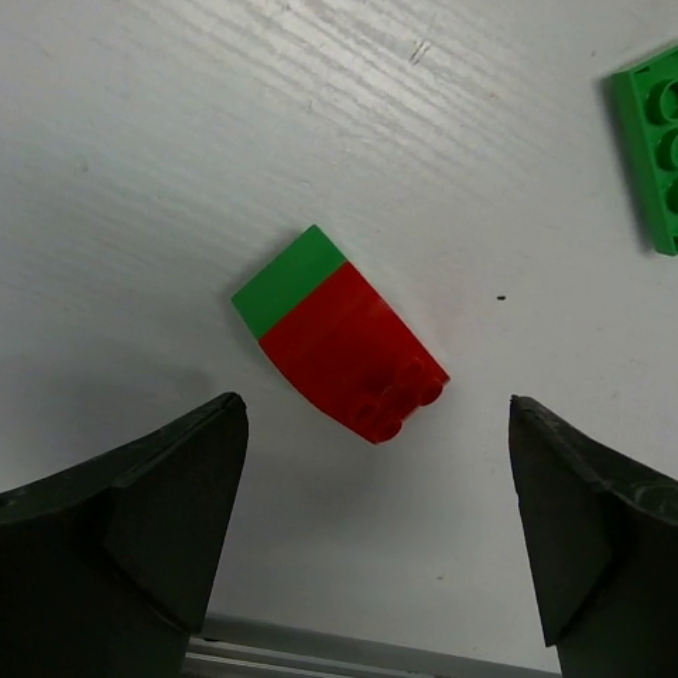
Does the green lego at x=670, y=95 lie left or right of the jaws? Tell me briefly.
Right for the green lego at x=670, y=95.

Distance from the end of the fingers to the green brick at x=312, y=257, please. Tell me briefly.
The green brick at x=312, y=257 is 4.4 cm away.

Depth to the green lego at x=670, y=95, please. Tell me briefly.
That's 17.8 cm.

